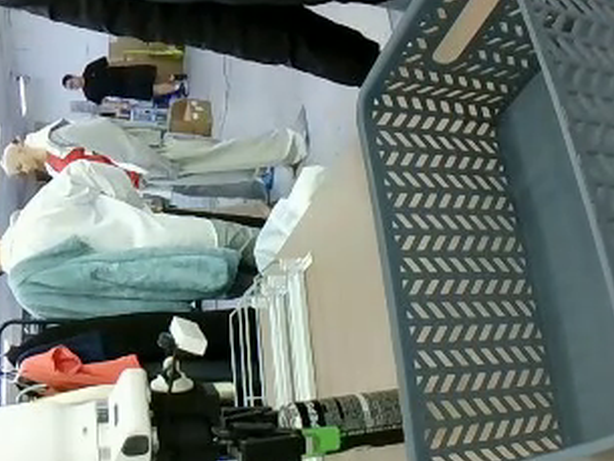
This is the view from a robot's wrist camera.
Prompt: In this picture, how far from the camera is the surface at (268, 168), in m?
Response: 3.085 metres.

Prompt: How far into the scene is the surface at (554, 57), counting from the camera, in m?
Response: 0.353 metres.

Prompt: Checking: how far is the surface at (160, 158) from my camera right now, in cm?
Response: 283.8 centimetres.

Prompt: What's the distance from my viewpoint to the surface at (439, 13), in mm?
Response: 496 millimetres.

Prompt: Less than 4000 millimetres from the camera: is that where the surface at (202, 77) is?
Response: No.

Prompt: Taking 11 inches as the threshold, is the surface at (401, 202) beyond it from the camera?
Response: Yes.

